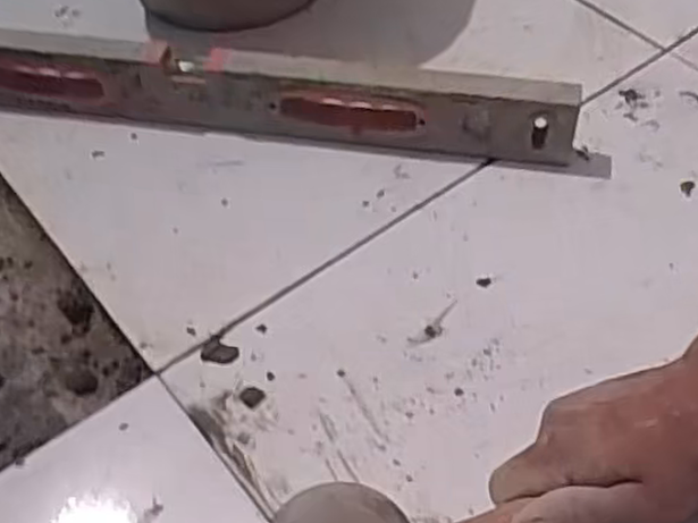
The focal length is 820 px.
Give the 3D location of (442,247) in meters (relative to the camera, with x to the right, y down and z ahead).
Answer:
(0.065, -0.009, 0.567)

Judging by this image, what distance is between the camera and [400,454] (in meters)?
0.474

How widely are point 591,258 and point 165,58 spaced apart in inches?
13.74

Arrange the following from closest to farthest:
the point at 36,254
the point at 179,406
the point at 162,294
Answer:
1. the point at 179,406
2. the point at 162,294
3. the point at 36,254

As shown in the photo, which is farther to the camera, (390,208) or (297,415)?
(390,208)

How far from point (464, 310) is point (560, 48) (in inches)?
11.65

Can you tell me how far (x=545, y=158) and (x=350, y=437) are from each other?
26.8cm

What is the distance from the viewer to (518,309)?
0.532 metres

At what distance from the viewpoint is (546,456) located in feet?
1.136

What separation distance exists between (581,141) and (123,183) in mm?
350

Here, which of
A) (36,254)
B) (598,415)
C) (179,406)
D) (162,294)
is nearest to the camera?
(598,415)

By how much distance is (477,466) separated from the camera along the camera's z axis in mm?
464

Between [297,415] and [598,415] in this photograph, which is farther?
[297,415]

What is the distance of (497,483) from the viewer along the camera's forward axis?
1.204ft

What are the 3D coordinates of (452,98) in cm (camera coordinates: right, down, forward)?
(7.5, -11.8, 59.4)

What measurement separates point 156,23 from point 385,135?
11.71 inches

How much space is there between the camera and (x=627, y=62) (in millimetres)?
689

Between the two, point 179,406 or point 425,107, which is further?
point 425,107

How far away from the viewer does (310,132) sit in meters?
0.639

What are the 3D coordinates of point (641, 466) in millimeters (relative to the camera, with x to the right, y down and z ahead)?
(119, 83, 326)

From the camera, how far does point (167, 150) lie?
25.67 inches

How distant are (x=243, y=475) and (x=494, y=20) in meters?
0.469

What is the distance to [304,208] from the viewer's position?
605 mm
